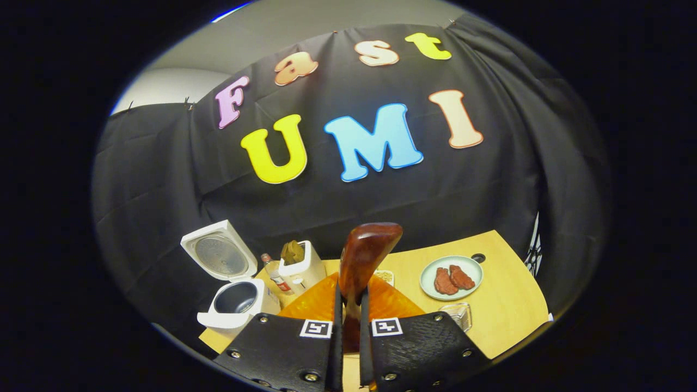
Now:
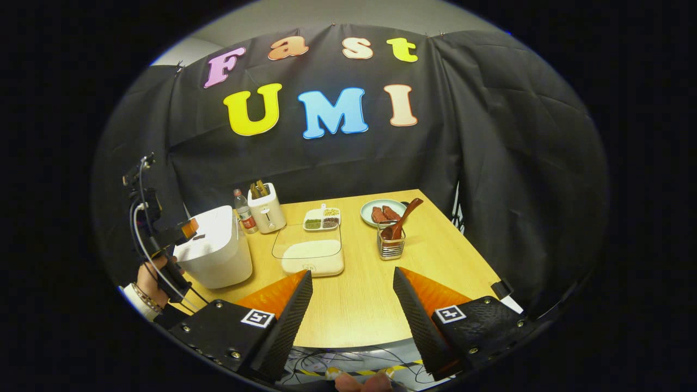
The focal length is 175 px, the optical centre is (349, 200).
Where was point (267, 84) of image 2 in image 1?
[283, 116]
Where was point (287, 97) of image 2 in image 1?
[312, 130]
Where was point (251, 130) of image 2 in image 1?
[280, 177]
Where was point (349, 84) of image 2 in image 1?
[384, 100]
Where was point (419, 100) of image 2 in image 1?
[476, 107]
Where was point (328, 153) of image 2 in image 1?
[377, 197]
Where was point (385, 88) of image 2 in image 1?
[431, 98]
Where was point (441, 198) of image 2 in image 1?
[519, 235]
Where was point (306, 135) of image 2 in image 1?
[345, 177]
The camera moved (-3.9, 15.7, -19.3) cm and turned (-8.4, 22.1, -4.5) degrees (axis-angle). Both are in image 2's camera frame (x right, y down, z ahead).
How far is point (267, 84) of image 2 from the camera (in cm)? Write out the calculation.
Match in image 1: (283, 116)
Lens distortion: too large to triangulate
Estimated depth: about 62.3 cm
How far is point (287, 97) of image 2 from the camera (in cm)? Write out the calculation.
Match in image 1: (312, 130)
Lens distortion: too large to triangulate
Estimated depth: about 69.4 cm
